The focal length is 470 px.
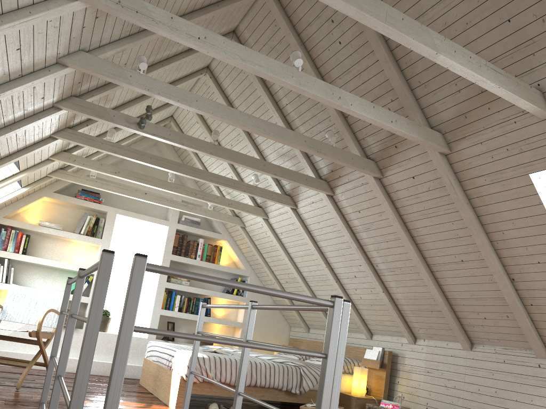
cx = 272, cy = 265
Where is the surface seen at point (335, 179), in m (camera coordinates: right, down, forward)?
(0.49, -0.68, 3.69)

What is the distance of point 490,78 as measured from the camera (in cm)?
202

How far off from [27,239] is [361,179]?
3.53 meters

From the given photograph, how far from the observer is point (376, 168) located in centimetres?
325

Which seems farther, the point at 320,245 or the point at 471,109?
the point at 320,245

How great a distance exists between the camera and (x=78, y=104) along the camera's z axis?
296 centimetres

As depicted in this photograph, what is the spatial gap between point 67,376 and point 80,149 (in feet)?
7.08

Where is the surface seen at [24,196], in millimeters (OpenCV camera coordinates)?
(-2558, -712, 4821)

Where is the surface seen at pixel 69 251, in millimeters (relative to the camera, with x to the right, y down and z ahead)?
(-2266, -153, 5223)

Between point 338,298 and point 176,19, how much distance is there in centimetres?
142

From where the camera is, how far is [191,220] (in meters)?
5.67

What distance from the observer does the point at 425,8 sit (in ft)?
7.73

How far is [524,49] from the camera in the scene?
213 cm

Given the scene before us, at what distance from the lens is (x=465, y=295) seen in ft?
11.0

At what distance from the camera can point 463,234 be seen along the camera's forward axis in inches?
120

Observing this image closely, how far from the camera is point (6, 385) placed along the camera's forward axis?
3.60 metres

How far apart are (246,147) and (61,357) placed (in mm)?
2960

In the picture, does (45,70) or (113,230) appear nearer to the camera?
(45,70)

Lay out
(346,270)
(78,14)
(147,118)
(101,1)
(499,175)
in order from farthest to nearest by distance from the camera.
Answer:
(346,270) > (147,118) > (499,175) > (78,14) > (101,1)

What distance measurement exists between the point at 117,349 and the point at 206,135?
386 cm

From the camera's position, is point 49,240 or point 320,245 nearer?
point 320,245

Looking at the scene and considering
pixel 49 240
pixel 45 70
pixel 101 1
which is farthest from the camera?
pixel 49 240

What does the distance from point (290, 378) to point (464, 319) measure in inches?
58.7
